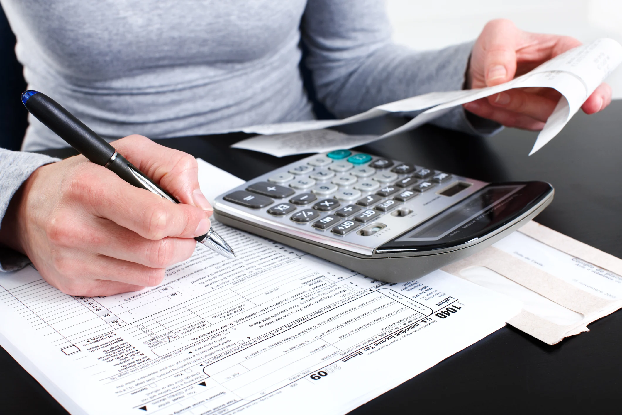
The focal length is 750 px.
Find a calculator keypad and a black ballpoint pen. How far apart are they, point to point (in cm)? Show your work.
Calculator keypad: pixel (337, 189), depth ≈ 43.4 cm
Black ballpoint pen: pixel (104, 153), depth ≈ 35.9 cm
Difference across the image ≈ 11.5 cm
Depth difference = 43.4 - 35.9 = 7.5 cm
Total distance = √(difference across the image² + depth difference²) = √(11.5² + 7.5²) = 13.7 cm
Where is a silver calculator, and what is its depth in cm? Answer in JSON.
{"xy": [381, 212], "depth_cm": 40.2}
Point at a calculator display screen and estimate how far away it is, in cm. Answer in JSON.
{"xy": [473, 216], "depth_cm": 39.4}
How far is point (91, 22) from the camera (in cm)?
53.2
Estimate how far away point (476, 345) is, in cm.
32.8
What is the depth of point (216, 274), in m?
0.38
